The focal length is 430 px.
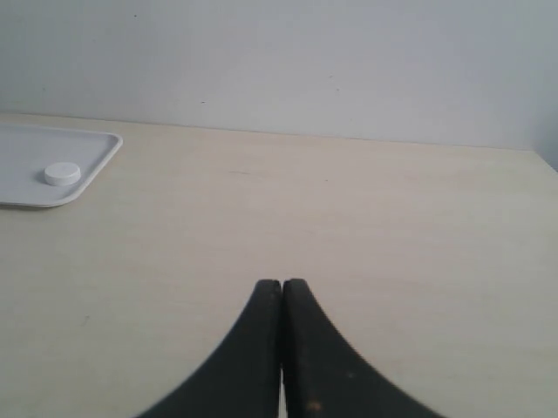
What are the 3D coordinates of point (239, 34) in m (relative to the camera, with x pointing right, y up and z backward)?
(-0.055, 0.227, -0.620)

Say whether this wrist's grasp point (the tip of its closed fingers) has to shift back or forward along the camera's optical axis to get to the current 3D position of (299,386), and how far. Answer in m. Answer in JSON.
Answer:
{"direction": "back", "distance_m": 0.049}

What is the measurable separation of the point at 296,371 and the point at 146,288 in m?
0.344

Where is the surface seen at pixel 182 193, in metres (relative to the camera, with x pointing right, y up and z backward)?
(-0.117, -0.002, -0.533)

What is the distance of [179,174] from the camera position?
571 mm

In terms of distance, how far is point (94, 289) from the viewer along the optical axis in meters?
0.389

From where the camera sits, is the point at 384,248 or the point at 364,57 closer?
the point at 384,248

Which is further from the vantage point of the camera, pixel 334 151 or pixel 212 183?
pixel 334 151

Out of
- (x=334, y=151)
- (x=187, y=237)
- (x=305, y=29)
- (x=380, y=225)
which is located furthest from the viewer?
(x=334, y=151)

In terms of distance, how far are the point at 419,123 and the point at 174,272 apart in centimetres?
46.3

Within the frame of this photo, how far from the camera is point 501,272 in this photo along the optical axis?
449 mm

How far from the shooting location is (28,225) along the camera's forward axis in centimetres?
45.8

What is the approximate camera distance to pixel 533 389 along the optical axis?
33.4cm

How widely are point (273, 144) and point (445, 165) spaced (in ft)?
0.861

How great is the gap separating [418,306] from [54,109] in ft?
2.048

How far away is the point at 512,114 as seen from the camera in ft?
2.206

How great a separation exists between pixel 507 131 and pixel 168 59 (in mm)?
540

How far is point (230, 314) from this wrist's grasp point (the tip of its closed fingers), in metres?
0.269

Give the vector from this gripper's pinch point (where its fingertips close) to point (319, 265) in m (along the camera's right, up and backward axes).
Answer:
(0.041, -0.041, -0.318)

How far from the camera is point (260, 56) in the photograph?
0.636m

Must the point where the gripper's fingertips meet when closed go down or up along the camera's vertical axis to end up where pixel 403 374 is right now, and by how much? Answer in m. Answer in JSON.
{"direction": "down", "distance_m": 0.108}

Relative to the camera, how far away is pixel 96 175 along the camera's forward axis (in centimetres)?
55.1

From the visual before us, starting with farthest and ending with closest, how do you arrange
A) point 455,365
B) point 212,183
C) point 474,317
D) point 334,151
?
point 334,151 > point 212,183 > point 474,317 > point 455,365

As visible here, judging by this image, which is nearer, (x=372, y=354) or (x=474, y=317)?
(x=372, y=354)

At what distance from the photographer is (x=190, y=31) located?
0.622 metres

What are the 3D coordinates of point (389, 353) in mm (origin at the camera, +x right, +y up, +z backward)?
(91, -132, -353)

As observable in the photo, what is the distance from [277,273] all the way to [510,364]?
0.690ft
